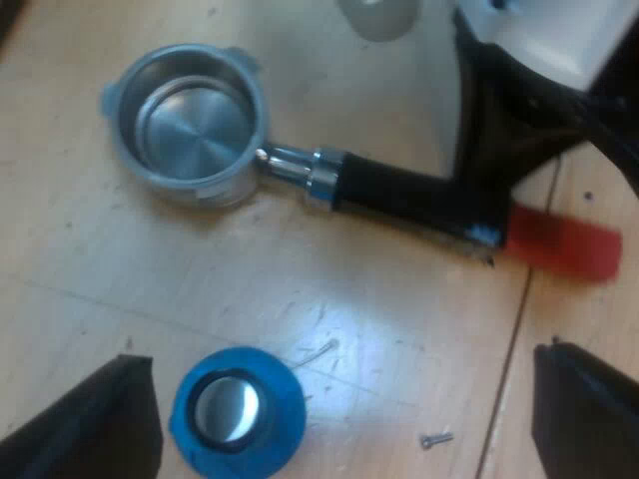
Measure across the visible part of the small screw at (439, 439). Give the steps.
Physical span ~ 1.3 cm
Edges: (420, 443), (453, 437)
Span in the image = sqrt((453 - 420)**2 + (443 - 437)**2) = 34 px
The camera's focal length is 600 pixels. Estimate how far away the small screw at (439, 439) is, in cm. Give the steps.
Distance = focal length * physical span / span in the image = 600 * 1.3 / 34 = 22.9 cm
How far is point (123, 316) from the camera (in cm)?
24.5
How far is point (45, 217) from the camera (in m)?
0.252
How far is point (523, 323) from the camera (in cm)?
26.1
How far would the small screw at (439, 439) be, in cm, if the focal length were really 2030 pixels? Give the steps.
Distance = focal length * physical span / span in the image = 2030 * 1.3 / 34 = 77.6 cm
